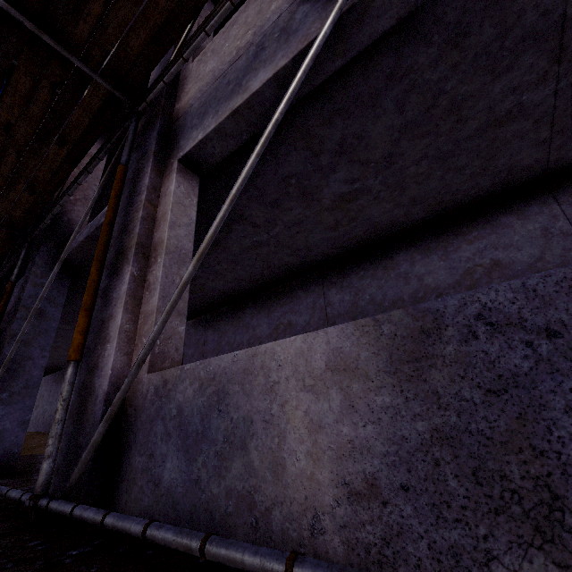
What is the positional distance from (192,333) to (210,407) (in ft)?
24.7

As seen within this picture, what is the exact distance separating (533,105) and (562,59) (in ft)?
1.53

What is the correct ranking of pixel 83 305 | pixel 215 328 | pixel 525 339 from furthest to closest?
1. pixel 215 328
2. pixel 83 305
3. pixel 525 339

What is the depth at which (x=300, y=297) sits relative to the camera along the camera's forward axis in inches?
259

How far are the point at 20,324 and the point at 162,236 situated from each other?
13.7 feet

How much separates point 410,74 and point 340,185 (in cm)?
152

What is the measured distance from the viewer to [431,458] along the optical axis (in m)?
0.92

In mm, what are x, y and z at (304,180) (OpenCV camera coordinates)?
(258, -1491, 4027)

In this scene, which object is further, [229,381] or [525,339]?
[229,381]

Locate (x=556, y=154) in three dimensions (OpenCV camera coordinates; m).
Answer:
(3.67, -1.79, 3.88)

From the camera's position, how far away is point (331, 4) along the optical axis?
2.15 meters

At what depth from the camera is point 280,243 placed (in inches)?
213

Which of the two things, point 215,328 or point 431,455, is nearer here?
point 431,455

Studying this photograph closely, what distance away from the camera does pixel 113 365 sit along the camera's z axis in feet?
7.11

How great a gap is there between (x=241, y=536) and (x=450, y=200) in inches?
199

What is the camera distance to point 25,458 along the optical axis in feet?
25.4

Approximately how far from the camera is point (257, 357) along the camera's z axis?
4.91ft

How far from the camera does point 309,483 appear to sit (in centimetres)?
113

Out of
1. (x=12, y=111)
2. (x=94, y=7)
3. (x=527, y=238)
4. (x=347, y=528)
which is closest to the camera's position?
(x=347, y=528)

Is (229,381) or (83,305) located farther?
(83,305)

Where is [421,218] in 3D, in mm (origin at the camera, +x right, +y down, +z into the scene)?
(2358, -1175, 4980)

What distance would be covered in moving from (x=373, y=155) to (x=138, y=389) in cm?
369

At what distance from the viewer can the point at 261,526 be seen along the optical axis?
3.92 ft
